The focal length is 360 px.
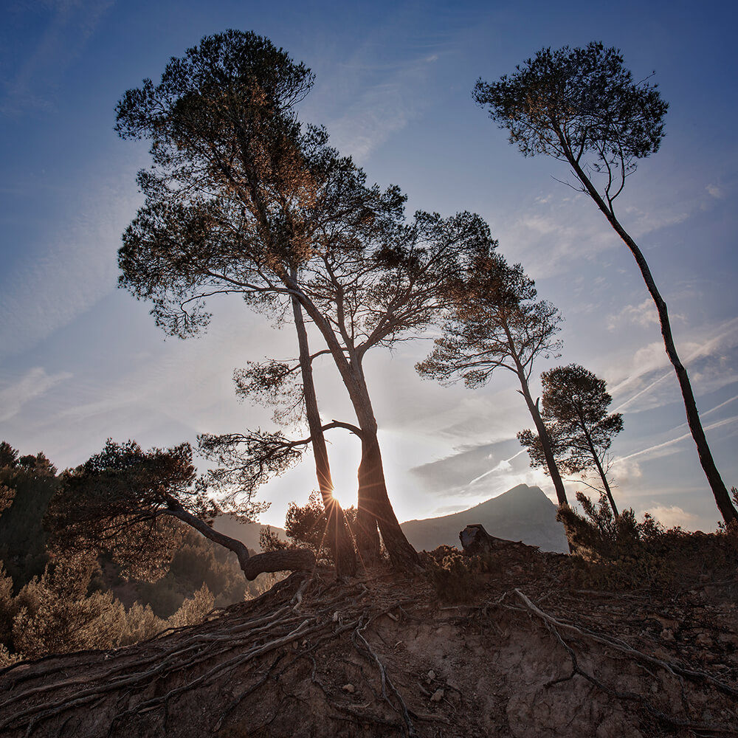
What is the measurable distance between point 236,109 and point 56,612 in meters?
15.7

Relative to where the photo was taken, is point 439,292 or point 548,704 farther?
point 439,292

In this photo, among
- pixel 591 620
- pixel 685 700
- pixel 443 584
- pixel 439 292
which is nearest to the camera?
pixel 685 700

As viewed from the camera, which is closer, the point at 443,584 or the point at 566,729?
the point at 566,729

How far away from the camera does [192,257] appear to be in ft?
27.7

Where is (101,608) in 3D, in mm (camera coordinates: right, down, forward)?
(-9610, 8603, 12773)

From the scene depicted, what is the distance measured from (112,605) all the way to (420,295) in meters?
17.9

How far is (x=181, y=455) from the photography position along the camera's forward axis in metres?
11.6

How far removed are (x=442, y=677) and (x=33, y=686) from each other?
5508 mm

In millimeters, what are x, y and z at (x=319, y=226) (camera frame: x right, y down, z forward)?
(-1418, -4045, 10125)

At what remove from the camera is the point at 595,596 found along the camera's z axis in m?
5.35

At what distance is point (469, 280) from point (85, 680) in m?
11.4

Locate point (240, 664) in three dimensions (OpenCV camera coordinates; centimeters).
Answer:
(-164, 376, 453)

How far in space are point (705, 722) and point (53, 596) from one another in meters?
16.5

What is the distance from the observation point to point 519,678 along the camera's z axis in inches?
159

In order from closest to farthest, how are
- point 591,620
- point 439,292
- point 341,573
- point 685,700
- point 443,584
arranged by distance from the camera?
point 685,700
point 591,620
point 443,584
point 341,573
point 439,292

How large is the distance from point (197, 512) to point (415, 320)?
9.17 metres

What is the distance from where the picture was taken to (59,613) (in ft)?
37.2

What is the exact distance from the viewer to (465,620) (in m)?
5.09

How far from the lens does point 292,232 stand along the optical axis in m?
8.30

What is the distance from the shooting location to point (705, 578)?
5.11 meters

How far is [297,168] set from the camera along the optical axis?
29.5ft

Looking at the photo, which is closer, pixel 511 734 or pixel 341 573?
pixel 511 734
